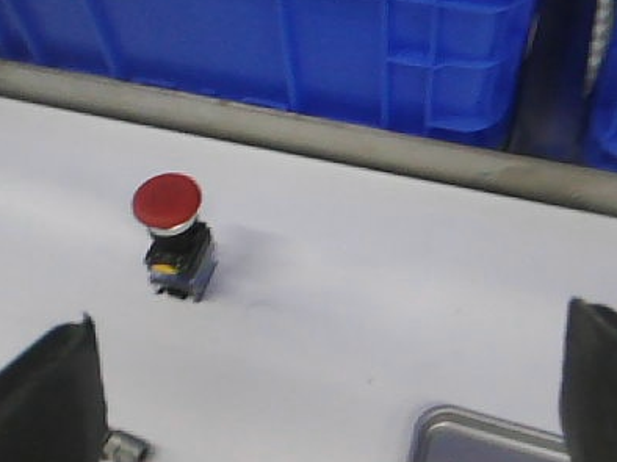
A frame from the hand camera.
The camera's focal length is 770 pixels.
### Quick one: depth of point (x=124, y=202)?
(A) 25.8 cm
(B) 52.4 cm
B

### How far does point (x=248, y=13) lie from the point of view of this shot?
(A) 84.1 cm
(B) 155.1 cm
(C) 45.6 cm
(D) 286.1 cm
C

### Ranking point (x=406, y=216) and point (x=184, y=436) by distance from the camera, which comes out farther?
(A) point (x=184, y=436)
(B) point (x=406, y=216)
B

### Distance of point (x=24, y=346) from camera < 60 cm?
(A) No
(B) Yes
B

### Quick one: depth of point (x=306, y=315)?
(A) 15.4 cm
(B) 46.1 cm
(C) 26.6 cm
B

